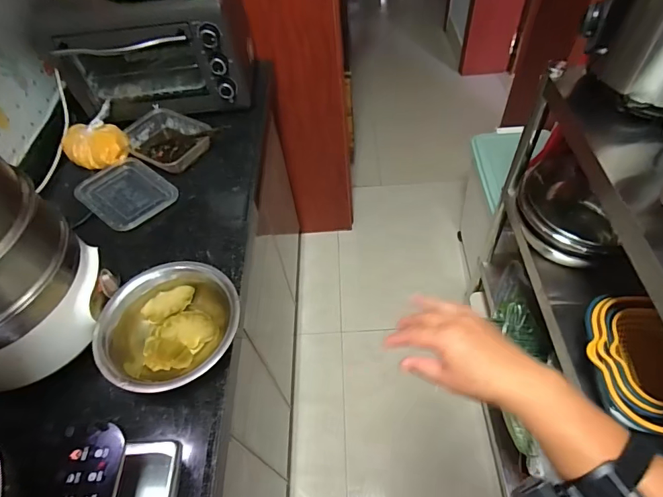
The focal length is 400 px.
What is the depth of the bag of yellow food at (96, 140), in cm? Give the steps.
Edge pixels: (68, 160), (124, 132)
True size ≈ 15.1 cm
Size in the image = √((124 − 68)² + (160 − 132)²) = 63 px
Distance = focal length × true size / size in the image = 400 × 15.1 / 63 = 95.9 cm
